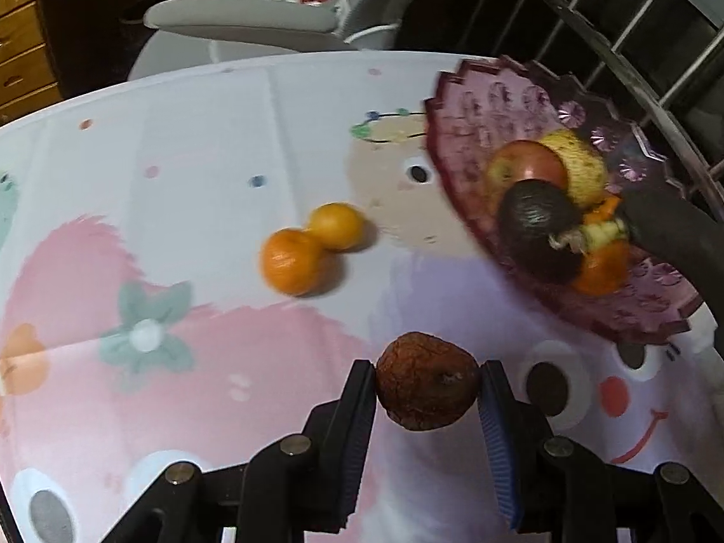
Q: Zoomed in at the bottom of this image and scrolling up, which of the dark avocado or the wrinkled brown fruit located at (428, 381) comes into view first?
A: the wrinkled brown fruit
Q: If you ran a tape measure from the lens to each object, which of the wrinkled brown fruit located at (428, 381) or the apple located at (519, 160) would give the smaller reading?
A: the wrinkled brown fruit
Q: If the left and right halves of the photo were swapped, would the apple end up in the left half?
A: yes
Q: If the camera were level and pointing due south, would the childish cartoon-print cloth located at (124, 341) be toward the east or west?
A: east
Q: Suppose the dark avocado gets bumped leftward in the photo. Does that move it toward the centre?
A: yes
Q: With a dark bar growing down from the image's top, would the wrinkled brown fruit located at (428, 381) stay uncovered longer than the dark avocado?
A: yes
